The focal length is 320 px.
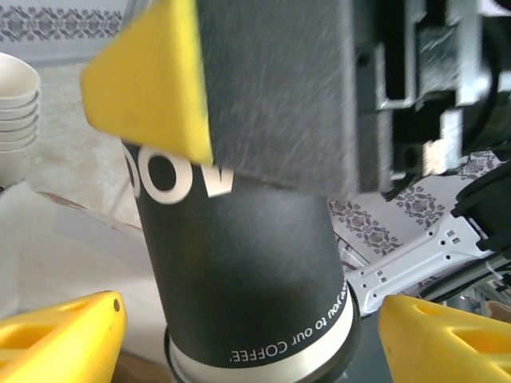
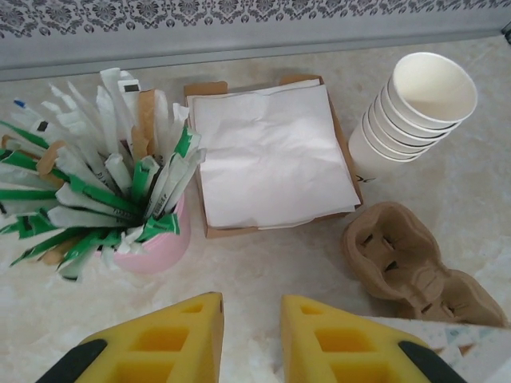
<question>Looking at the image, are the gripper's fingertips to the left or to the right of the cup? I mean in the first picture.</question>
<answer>right</answer>
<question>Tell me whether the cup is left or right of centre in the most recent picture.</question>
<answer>right</answer>
